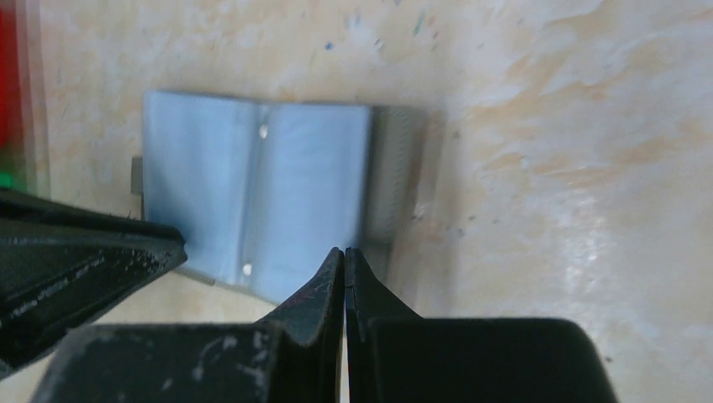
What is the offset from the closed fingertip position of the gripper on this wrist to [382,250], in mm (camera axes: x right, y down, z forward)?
(16, 1, 20)

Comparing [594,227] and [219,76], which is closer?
[594,227]

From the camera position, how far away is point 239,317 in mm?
201

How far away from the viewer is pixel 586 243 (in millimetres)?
145

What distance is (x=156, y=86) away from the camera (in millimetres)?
214

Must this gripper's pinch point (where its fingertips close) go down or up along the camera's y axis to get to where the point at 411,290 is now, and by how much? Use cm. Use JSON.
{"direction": "down", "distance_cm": 2.0}

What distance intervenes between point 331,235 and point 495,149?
0.262ft

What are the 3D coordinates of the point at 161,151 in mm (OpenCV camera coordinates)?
(-104, -28, 193)

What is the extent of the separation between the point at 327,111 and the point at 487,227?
0.282ft

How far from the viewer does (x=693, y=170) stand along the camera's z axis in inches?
5.23

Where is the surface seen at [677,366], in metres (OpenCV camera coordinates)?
(0.122, 0.062, 0.137)

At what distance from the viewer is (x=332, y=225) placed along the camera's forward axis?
161 millimetres

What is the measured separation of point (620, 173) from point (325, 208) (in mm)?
119

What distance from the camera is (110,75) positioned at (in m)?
0.226

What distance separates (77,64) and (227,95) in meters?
0.123

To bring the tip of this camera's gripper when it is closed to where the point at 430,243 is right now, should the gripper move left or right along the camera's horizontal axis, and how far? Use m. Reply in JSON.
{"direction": "right", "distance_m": 0.037}

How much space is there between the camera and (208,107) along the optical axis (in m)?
0.184

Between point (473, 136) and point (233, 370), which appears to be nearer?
point (233, 370)

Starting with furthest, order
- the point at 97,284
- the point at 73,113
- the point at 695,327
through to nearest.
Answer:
the point at 73,113 > the point at 97,284 > the point at 695,327

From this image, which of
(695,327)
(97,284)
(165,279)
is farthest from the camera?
(165,279)

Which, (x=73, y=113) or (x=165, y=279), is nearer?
(x=165, y=279)

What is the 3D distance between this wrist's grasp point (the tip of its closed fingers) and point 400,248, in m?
0.032

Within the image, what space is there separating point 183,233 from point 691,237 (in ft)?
0.749

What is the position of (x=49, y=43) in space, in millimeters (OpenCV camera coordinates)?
(-208, -109, 244)

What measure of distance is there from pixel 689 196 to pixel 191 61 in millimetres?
242

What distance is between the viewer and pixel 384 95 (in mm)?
170

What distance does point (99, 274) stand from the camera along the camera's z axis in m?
0.165
